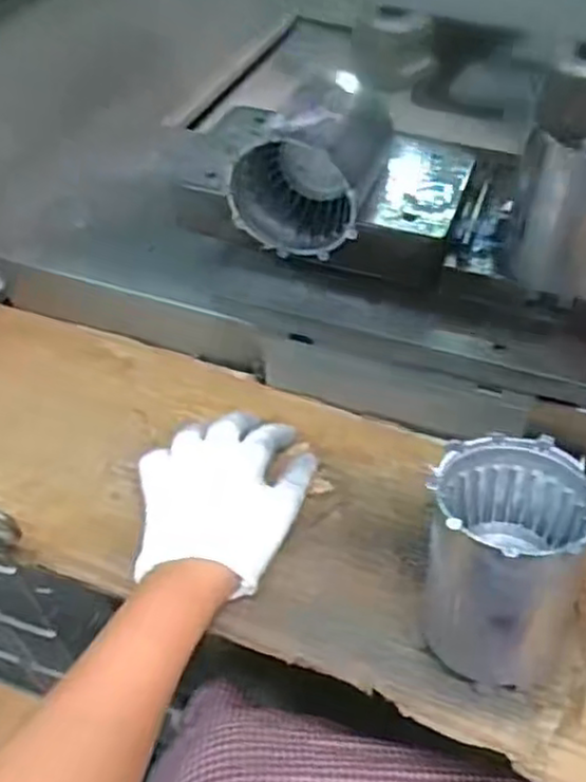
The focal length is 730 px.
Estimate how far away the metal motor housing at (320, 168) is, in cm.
54.2
